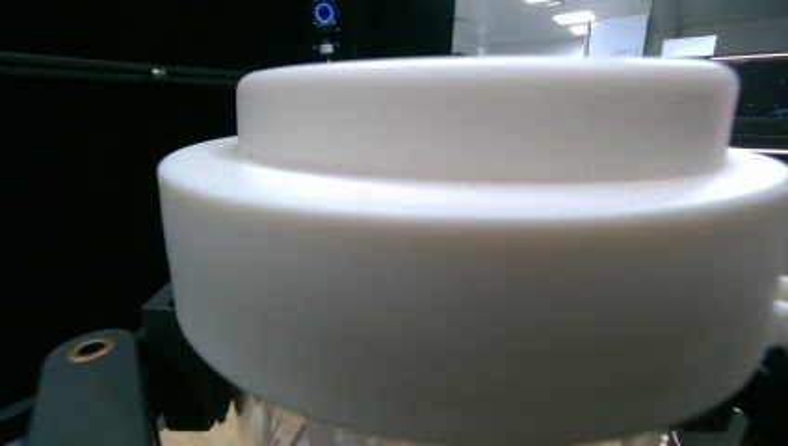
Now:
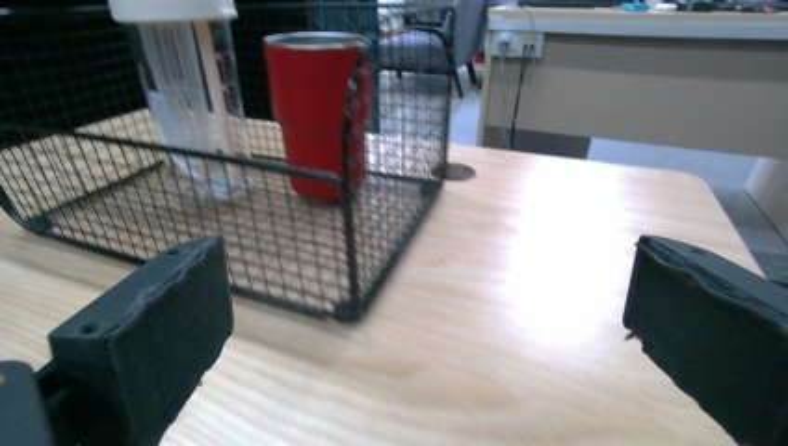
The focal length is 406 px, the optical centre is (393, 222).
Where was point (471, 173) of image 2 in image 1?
out of view
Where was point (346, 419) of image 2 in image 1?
out of view
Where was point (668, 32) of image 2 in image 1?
out of view
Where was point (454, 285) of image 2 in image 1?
out of view
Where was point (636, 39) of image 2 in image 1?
out of view
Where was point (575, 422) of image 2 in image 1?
out of view
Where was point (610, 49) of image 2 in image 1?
out of view
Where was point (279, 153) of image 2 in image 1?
out of view
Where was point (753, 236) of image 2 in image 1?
out of view
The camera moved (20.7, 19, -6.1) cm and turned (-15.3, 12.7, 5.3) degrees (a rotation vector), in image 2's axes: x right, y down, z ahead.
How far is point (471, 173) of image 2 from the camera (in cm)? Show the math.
In image 1: out of view, so can't triangulate
Depth ≈ 43.7 cm
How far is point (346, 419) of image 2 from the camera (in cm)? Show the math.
In image 1: out of view, so can't triangulate
Depth ≈ 19.5 cm
